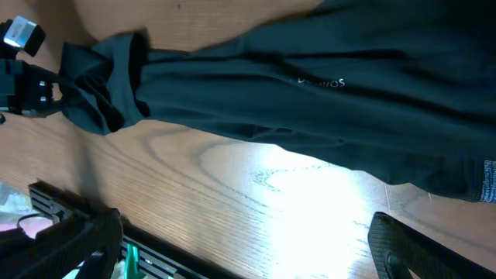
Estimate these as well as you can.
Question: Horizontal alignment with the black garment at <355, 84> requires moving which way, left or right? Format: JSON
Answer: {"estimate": "right"}

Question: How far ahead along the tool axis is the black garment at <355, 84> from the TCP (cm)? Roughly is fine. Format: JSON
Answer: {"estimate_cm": 15}

